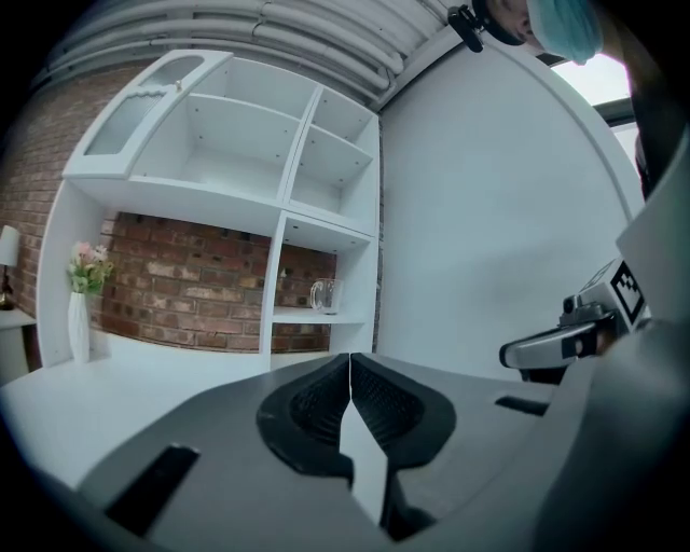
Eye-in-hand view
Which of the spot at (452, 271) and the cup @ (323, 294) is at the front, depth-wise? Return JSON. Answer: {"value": "cup @ (323, 294)"}
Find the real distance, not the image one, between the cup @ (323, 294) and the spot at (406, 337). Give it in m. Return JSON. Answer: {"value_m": 0.509}
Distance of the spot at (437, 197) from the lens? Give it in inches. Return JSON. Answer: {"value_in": 26.6}
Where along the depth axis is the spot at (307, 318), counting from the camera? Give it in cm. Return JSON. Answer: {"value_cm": 38.4}
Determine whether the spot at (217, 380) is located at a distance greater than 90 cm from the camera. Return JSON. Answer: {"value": false}
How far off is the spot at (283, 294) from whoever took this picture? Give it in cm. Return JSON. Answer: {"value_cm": 64.2}
